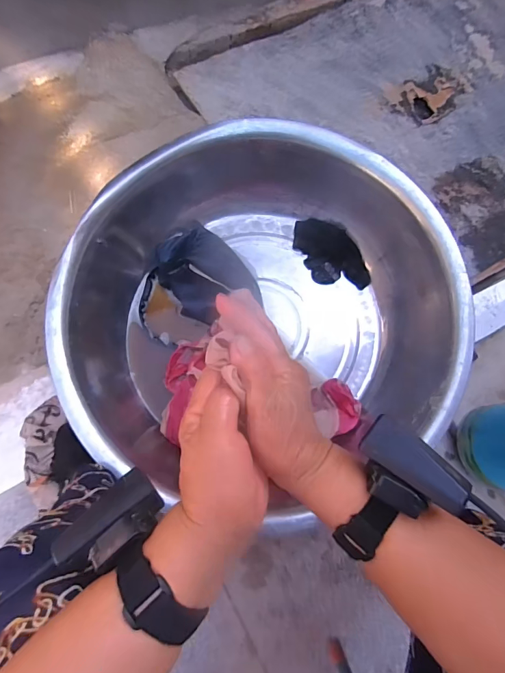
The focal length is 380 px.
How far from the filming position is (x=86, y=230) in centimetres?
64.2

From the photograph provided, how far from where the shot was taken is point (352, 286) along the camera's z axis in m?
0.789

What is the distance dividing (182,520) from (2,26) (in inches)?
45.27

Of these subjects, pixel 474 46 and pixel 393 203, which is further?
pixel 474 46

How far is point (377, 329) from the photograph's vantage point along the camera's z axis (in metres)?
0.756

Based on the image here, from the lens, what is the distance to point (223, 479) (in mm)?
240

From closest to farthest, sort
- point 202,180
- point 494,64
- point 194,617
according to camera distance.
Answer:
point 194,617 → point 202,180 → point 494,64

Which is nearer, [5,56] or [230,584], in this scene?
[230,584]

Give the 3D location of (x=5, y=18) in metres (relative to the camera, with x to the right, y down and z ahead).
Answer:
(-0.552, -0.711, 0.857)

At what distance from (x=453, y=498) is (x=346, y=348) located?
1.756 feet

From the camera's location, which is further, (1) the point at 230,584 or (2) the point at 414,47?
(2) the point at 414,47

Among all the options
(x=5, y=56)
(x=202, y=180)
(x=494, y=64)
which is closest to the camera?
(x=202, y=180)

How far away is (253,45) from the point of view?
1057mm

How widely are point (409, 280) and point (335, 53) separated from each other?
29.87 inches

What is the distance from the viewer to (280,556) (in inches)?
26.37

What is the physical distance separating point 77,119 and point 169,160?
0.394m

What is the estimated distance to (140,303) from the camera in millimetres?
759

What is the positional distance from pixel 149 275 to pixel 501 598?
702 mm

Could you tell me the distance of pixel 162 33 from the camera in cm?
97.5

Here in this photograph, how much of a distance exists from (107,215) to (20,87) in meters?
0.572

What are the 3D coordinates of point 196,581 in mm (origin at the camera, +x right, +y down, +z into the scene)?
(-34, 147, 230)

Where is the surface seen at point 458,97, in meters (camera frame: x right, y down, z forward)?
(0.558, -0.647, 1.037)

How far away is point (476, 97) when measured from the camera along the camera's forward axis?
3.398 feet
